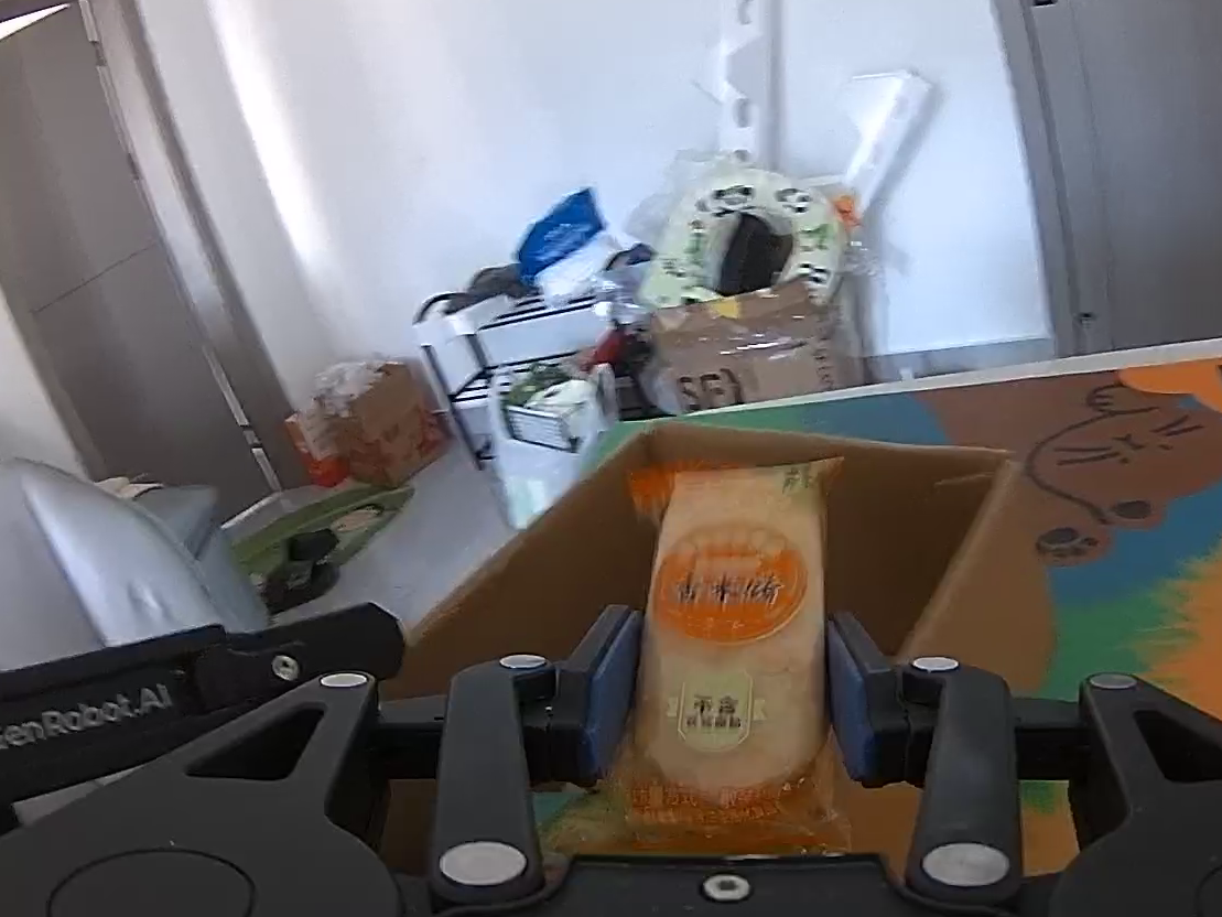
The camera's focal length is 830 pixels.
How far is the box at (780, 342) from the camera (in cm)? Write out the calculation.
Physical size: about 41.4 cm
Edges: (667, 366), (850, 328)
Apparent size = sqrt((850 - 667)^2 + (366 - 328)^2) = 187 px
Depth = focal length * physical size / apparent size = 830 * 41.4 / 187 = 183.8 cm
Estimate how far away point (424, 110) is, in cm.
204.5
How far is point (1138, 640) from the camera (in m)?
0.288
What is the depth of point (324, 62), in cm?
204.1
